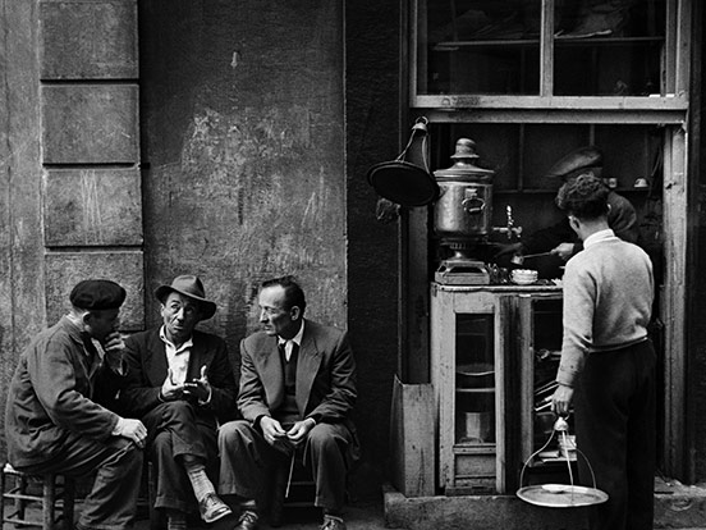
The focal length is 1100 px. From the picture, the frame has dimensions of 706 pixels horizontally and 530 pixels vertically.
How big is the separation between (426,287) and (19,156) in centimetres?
271

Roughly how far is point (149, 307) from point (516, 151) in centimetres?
257

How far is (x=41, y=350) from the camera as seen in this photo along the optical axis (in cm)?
614

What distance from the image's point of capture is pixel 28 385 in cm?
623

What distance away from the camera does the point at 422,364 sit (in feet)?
23.2

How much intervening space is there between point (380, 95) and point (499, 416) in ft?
6.89

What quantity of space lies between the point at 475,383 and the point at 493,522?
0.83 metres

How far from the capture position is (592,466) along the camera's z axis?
603 cm

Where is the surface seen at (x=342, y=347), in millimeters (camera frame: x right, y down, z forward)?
(-66, 499, 6657)

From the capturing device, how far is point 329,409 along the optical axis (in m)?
6.49

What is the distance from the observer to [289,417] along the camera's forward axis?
662cm

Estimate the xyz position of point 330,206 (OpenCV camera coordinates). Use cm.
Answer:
(-14, -37, 703)

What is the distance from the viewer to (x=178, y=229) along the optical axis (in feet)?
23.0

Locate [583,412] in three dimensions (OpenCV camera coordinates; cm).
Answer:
(126, 81, 606)

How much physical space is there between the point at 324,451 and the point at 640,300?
1.94 m

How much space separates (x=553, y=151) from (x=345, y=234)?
1.46 metres

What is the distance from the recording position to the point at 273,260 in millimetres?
7045

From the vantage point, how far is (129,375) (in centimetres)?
665
